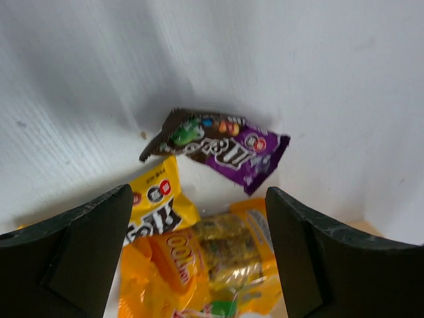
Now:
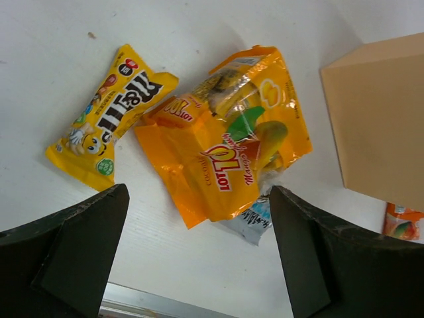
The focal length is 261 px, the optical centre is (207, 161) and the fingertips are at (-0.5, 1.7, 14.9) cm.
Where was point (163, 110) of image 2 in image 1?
[166, 242]
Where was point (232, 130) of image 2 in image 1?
[217, 305]
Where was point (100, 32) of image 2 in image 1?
[152, 133]
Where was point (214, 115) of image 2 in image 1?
[210, 282]
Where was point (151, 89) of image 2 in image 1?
[167, 225]
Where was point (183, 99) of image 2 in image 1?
[192, 250]
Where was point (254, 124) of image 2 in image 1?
[236, 309]
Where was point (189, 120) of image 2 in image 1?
[184, 283]
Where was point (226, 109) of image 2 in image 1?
[224, 285]
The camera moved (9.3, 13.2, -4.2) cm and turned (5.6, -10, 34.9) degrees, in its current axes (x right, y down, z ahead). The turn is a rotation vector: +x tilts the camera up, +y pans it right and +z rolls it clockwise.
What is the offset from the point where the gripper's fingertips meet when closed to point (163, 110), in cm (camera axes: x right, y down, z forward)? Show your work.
Same point in image 1: (166, 242)
Lens distortion: small
Without the rotation = (166, 242) rotated by (-5.6, 10, -34.9) degrees = (272, 266)
Parallax in y = 266 − 110 = 156 px
Pixels from centre = 266 − 161 = 105 px
Depth = (focal length × move down − pixels from centre × move ahead) / parallax = (261 × 13.2 − 105 × (-4.2)) / 156 = (3445.2 − (-441)) / 156 = 3886.2 / 156 = 24.9 cm
Right of the camera = (x − centre x) × depth / focal length = (163 − 207) × 24.9 / 261 = -4.2 cm
Down from the camera = (y − centre y) × depth / focal length = (110 − 161) × 24.9 / 261 = -4.9 cm
From the fingertips = (right, down, depth) − fingertips = (-4.2, -4.9, 24.9) − (-0.5, 1.7, 14.9) = (-3.7, -6.6, 10.0) cm
Is that point where the fingertips would close? no
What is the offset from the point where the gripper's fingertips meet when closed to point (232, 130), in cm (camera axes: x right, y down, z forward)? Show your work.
Same point in image 1: (217, 305)
Lens distortion: small
Without the rotation = (217, 305) rotated by (-5.6, 10, -34.9) degrees = (362, 297)
Parallax in y = 297 − 130 = 167 px
Pixels from centre = 297 − 161 = 136 px
Depth = (focal length × move down − pixels from centre × move ahead) / parallax = (261 × 13.2 − 136 × (-4.2)) / 167 = (3445.2 − (-571.2)) / 167 = 4016.4 / 167 = 24.1 cm
Right of the camera = (x − centre x) × depth / focal length = (232 − 207) × 24.1 / 261 = 2.3 cm
Down from the camera = (y − centre y) × depth / focal length = (130 − 161) × 24.1 / 261 = -2.9 cm
From the fingertips = (right, down, depth) − fingertips = (2.3, -2.9, 24.1) − (-0.5, 1.7, 14.9) = (2.8, -4.6, 9.2) cm
Is that point where the fingertips would close? no
